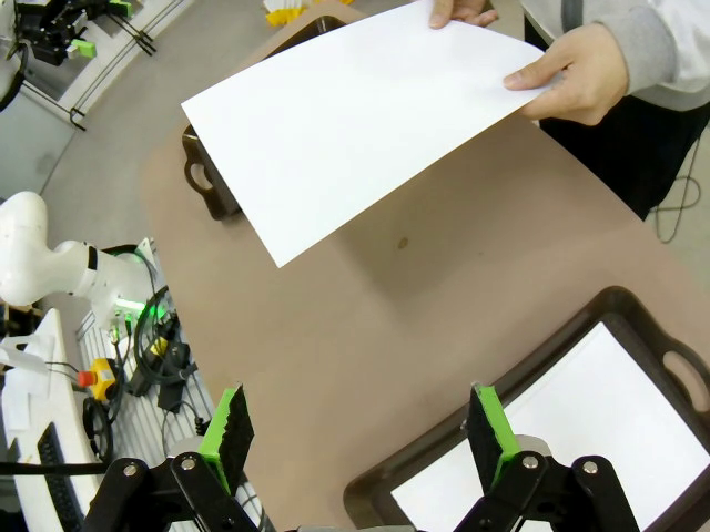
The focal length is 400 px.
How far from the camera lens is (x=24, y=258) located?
54.9 centimetres

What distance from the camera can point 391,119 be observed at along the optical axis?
0.987 ft

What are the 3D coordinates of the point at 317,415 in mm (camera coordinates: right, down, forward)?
(-51, 171, 477)

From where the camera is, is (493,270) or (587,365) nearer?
(587,365)

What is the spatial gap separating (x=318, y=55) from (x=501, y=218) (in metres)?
0.278

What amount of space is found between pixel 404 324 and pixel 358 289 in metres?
0.075

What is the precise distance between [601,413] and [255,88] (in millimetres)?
476

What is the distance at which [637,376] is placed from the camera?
34.1 cm

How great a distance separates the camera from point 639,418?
327mm

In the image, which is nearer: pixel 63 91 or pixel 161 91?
pixel 161 91

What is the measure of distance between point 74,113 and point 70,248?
12.824 ft

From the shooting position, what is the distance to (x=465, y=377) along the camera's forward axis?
42.1cm

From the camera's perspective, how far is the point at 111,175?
259.7 centimetres

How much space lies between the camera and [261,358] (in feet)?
1.746

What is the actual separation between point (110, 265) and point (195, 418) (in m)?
0.379

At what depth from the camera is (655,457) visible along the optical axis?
306mm

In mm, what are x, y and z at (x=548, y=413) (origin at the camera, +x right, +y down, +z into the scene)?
(199, 143, 370)

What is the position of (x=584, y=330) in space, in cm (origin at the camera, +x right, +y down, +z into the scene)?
(23.9, 5.6, 37.6)

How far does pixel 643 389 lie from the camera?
0.334 meters

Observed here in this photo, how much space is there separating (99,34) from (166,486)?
4421mm

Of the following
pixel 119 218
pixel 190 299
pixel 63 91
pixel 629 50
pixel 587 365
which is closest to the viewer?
pixel 629 50

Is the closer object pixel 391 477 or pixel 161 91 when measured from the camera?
pixel 391 477

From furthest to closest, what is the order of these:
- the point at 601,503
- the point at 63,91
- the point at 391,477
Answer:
the point at 63,91 → the point at 391,477 → the point at 601,503
